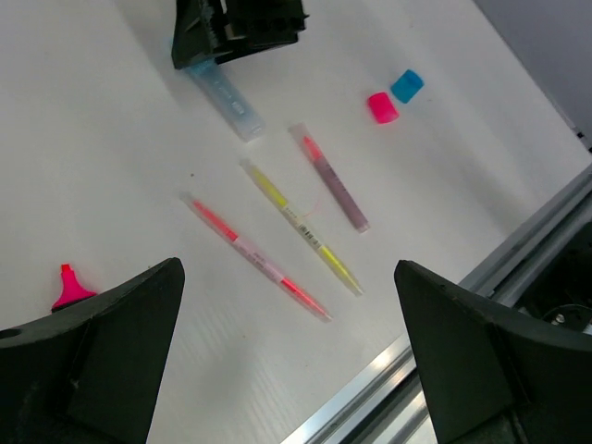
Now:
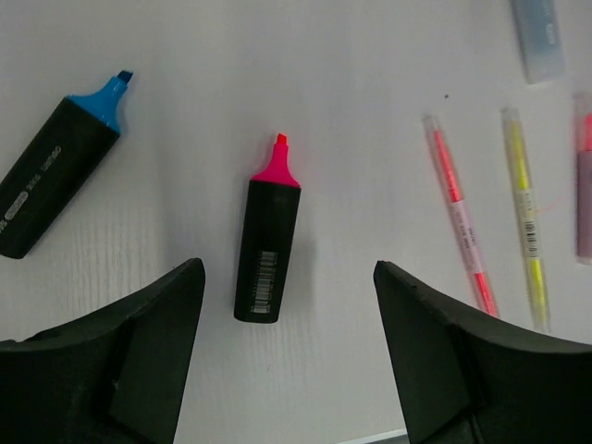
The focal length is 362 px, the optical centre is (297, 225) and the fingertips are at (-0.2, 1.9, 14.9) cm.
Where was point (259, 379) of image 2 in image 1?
out of view
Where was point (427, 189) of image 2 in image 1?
[209, 242]
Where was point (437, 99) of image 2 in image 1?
[186, 179]
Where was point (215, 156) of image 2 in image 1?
[16, 308]
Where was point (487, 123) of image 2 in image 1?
[233, 176]
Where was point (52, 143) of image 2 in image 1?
out of view
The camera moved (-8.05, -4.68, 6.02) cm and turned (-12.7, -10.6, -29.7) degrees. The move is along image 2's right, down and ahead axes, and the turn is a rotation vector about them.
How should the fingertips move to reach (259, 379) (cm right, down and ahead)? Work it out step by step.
In image 1: out of view, so can't triangulate
Depth ≈ 19.8 cm
Right of the camera = (x - centre x) · depth / focal length = (259 - 297) · 19.8 / 362 = -2.1 cm
Down from the camera = (y - centre y) · depth / focal length = (379 - 225) · 19.8 / 362 = 8.4 cm
From the fingertips = (right, down, depth) - fingertips = (-2.1, 8.4, 19.8) - (-0.2, 1.9, 14.9) = (-1.9, 6.5, 4.9) cm
Between the fingers? no
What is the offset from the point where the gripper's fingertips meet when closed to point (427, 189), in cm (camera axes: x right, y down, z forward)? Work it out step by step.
In image 1: (209, 242)
Lens distortion: small
With the camera's turn undone = (209, 242) rotated by (12.7, 10.6, 29.7) degrees = (297, 136)
Parallax in x = 297 - 427 = -130 px
Pixels from centre = 297 - 297 = 0 px
Depth = (focal length · move right - pixels from centre · move ahead) / parallax = (362 · (-8.05) - 0 · 6.02) / (-130) = (-2914.1 - 0) / (-130) = -2914.1 / (-130) = 22.4 cm
Right of the camera = (x - centre x) · depth / focal length = (427 - 297) · 22.4 / 362 = 8.0 cm
Down from the camera = (y - centre y) · depth / focal length = (189 - 225) · 22.4 / 362 = -2.2 cm
From the fingertips = (right, down, depth) - fingertips = (8.0, -2.2, 22.4) - (-0.2, 1.9, 14.9) = (8.2, -4.1, 7.5) cm
Between the fingers? no
